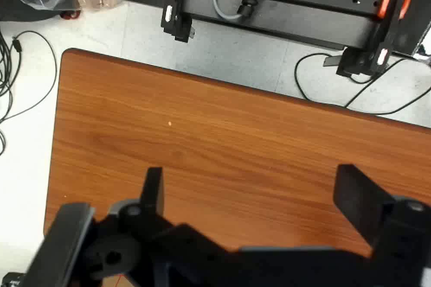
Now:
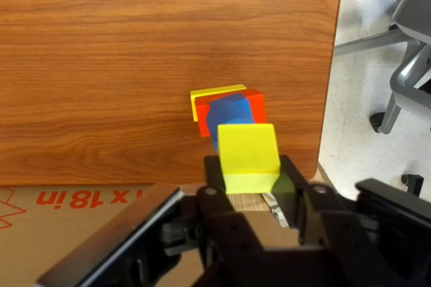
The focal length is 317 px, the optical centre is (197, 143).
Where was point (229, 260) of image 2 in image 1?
on the gripper
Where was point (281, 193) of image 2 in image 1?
on the gripper
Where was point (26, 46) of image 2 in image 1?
[202, 196]
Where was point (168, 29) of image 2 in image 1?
[297, 210]
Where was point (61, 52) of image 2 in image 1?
[222, 205]
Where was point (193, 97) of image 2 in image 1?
hidden
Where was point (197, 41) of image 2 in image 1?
[315, 222]
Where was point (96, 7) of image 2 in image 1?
[255, 186]
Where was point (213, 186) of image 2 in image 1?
on the gripper
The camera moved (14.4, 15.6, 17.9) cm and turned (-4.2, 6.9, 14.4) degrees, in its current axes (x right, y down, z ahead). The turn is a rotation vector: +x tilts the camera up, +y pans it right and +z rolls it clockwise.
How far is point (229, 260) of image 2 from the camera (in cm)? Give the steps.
Match in image 1: it moves with the camera, so can't triangulate
Estimated depth ≈ 8.3 cm
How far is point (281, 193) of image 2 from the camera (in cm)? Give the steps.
Match in image 1: it moves with the camera, so can't triangulate
Estimated depth ≈ 15.6 cm
